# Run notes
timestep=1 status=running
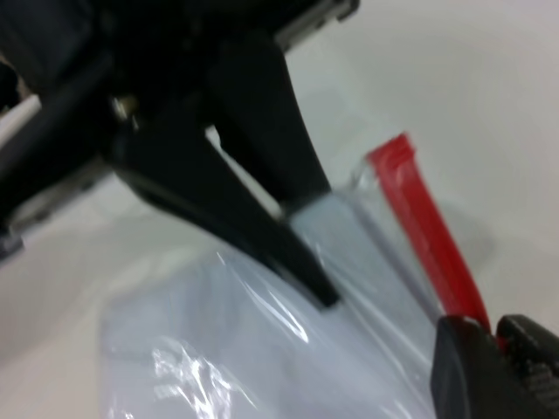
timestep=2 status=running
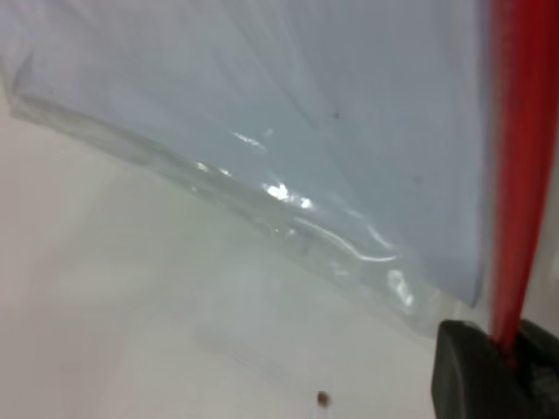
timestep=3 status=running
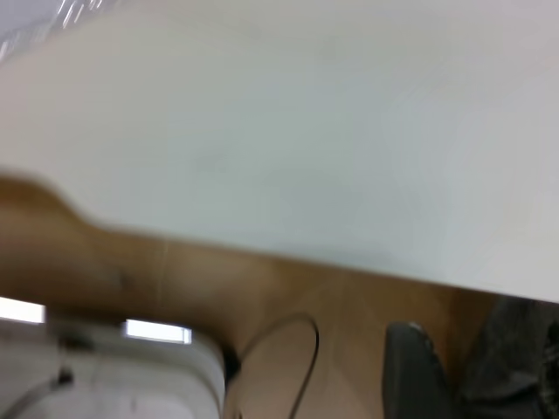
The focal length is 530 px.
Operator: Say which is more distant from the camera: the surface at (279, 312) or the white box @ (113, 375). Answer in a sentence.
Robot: Of the surface at (279, 312) and the white box @ (113, 375), the one with the larger depth is the surface at (279, 312).
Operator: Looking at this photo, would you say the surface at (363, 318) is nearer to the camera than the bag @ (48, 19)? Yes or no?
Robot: No.
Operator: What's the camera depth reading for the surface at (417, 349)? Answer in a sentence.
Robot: The camera is separated from the surface at (417, 349) by 4.3 inches.
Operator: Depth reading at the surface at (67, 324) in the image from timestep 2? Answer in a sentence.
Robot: The surface at (67, 324) in the image from timestep 2 lies at roughly 7.9 inches from the camera.
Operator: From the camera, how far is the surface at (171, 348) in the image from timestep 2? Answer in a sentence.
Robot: Measured from the camera, the surface at (171, 348) in the image from timestep 2 is 7.1 inches away.
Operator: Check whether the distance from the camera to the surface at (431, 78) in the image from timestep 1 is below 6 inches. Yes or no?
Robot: No.
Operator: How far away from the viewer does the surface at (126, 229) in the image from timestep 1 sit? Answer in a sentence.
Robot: The camera sees the surface at (126, 229) in the image from timestep 1 at a depth of 15.1 inches.
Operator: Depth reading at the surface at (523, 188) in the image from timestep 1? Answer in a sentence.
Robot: The distance from the camera to the surface at (523, 188) in the image from timestep 1 comes out to 10.9 inches.
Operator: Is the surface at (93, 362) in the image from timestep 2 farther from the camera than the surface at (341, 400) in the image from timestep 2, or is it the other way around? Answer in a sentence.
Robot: From the camera's viewpoint, the farther of the surface at (93, 362) in the image from timestep 2 and the surface at (341, 400) in the image from timestep 2 is the surface at (93, 362) in the image from timestep 2.
